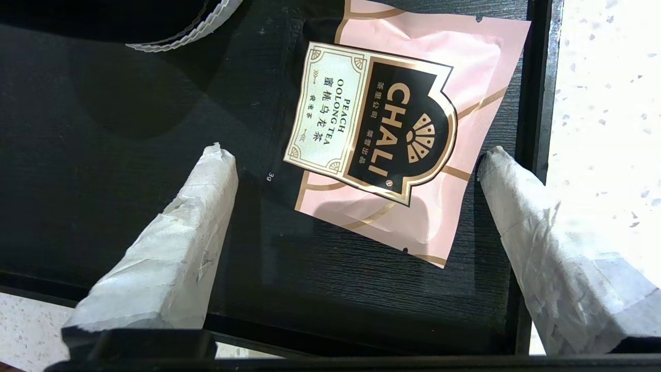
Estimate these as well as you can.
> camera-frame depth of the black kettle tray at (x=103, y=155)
17.7 cm
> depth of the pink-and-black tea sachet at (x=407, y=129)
12.3 cm
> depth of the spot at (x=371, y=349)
14.8 cm
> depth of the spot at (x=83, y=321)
6.1 cm
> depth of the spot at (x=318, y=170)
14.1 cm
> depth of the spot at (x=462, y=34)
11.2 cm
